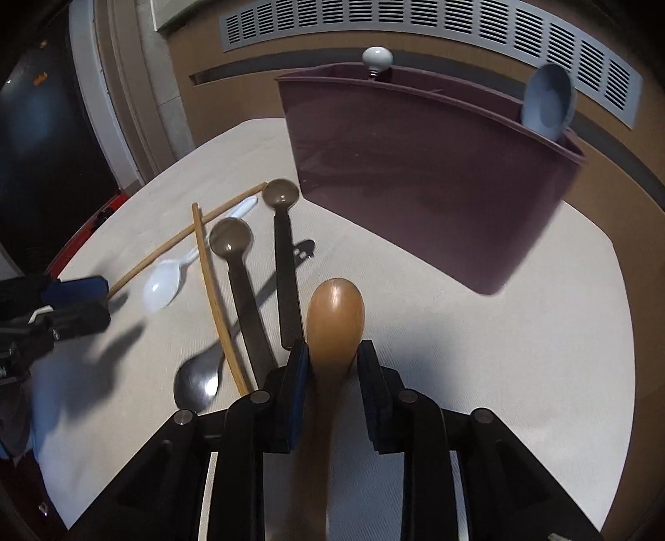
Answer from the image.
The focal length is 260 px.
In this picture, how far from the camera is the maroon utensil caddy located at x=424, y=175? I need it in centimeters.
11.5cm

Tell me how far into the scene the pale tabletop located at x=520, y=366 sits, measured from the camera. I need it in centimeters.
11.0cm

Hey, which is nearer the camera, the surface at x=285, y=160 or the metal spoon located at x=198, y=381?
the metal spoon located at x=198, y=381

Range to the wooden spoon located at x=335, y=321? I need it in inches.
4.8in

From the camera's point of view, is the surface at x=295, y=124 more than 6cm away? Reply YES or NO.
YES

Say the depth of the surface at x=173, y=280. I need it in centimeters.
16.2cm

